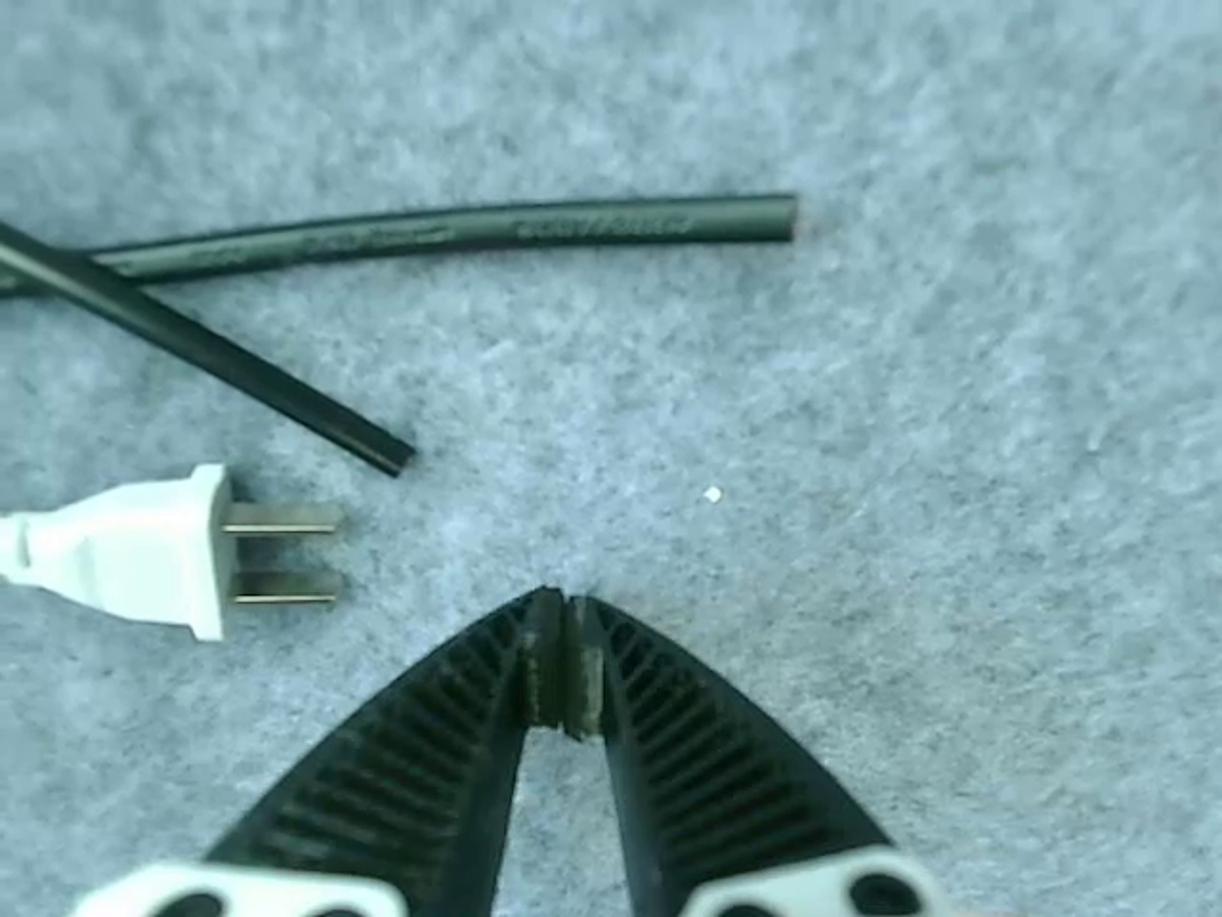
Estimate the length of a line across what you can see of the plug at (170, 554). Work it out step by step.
Actual span ≈ 2.0 cm
Edges: (170, 480), (170, 623)
Span in the image = 623 − 480 = 143 px
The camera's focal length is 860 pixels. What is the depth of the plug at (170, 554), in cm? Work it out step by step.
Depth = focal length × actual span ÷ span in the image = 860 × 2.0 ÷ 143 = 12.0 cm
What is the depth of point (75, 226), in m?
0.105
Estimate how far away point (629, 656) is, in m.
0.110
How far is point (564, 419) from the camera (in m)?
0.116
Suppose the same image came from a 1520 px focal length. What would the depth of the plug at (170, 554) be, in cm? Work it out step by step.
Depth = focal length × actual span ÷ span in the image = 1520 × 2.0 ÷ 143 = 21.3 cm
